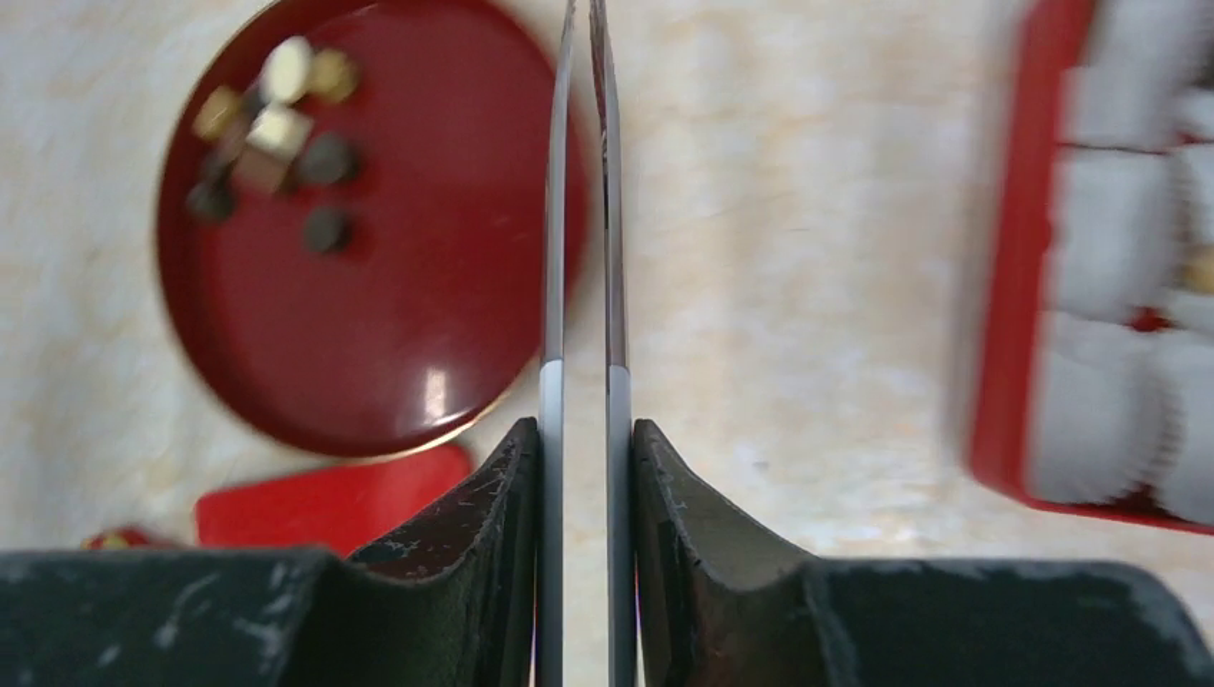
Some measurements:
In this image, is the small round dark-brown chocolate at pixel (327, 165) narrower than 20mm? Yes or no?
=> no
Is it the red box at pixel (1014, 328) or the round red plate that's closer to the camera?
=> the red box
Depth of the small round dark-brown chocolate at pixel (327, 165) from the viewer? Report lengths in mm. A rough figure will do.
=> 378mm
